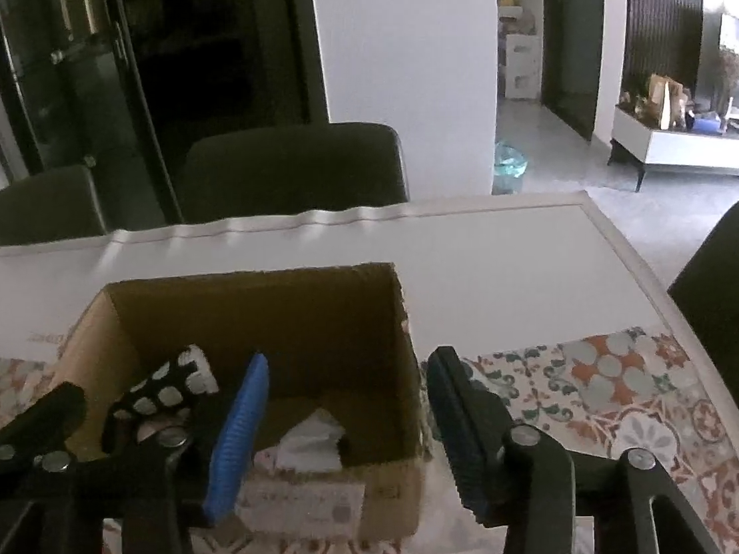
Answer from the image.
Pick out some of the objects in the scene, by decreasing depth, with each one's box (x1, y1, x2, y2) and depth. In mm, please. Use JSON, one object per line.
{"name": "white storage drawer", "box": [502, 34, 540, 99], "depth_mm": 2990}
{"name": "teal trash bag", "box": [492, 142, 528, 194], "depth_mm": 1704}
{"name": "dark chair", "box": [181, 123, 408, 223], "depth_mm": 634}
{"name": "brown cardboard box", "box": [55, 264, 424, 540], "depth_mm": 310}
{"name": "white crumpled tissue", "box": [255, 408, 345, 474], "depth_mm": 279}
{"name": "black polka dot cloth", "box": [102, 344, 219, 453], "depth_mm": 266}

